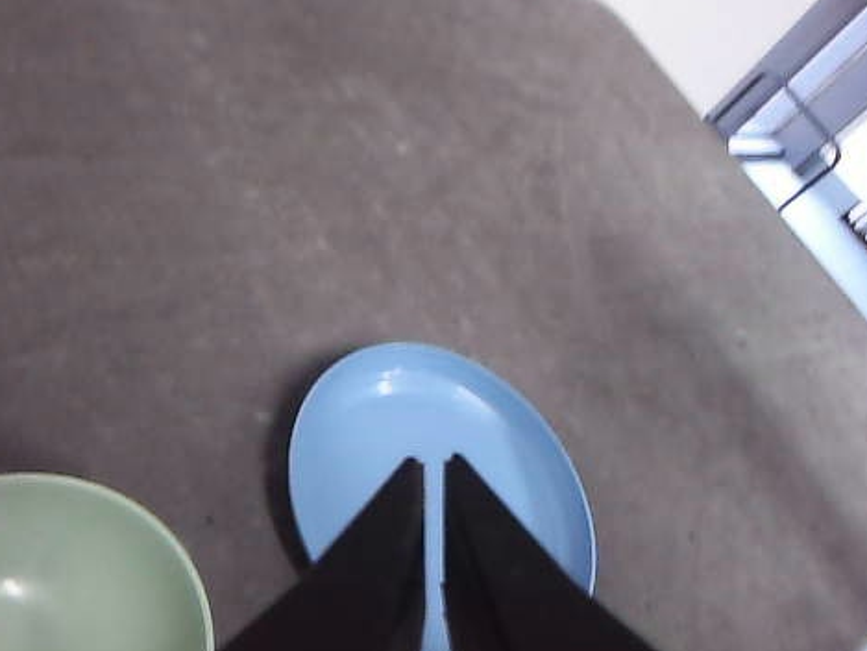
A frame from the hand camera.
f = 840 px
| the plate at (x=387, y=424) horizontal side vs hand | left |
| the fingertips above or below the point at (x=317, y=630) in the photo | above |
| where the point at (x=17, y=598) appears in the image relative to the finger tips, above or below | below |
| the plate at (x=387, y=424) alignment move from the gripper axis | 3 cm to the left, then 19 cm down |
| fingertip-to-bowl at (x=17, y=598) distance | 30 cm |
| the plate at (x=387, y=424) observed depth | 51 cm |
